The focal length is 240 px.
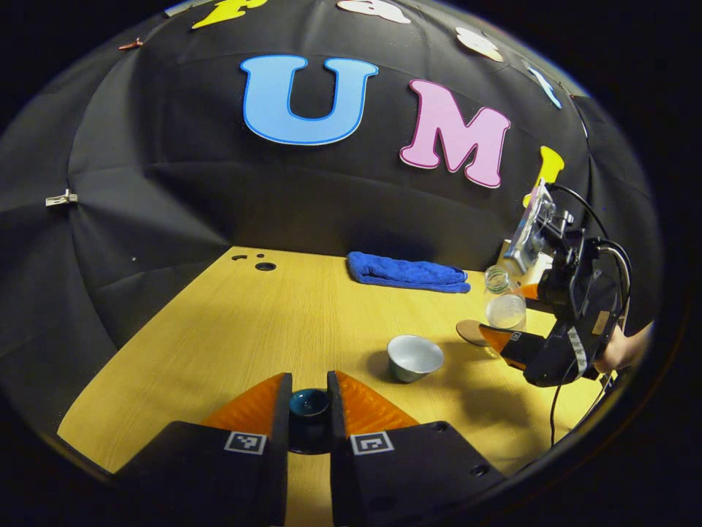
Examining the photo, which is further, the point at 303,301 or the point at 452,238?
the point at 452,238

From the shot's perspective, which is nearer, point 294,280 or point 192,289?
point 192,289

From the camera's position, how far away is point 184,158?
46.1 centimetres

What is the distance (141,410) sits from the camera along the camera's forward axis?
132 mm

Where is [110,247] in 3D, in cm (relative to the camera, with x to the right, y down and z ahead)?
(-66.2, -5.9, 40.2)

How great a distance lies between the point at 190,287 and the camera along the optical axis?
440 mm

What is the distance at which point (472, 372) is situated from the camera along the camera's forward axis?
12.35 inches

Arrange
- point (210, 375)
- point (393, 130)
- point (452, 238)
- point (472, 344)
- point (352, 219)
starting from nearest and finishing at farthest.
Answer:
point (210, 375)
point (472, 344)
point (393, 130)
point (352, 219)
point (452, 238)

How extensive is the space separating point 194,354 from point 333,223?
51.6 centimetres

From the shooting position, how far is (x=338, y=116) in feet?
1.54

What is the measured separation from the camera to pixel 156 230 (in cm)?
51.7

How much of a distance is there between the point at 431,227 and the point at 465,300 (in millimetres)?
266

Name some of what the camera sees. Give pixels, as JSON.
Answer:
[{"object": "bottle", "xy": [503, 301]}]

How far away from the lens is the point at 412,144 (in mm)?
536

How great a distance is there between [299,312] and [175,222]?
0.50 m

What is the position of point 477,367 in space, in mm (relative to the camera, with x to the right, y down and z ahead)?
(228, 195, 326)

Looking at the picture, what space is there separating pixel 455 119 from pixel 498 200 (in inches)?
12.48

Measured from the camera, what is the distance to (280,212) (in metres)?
0.62
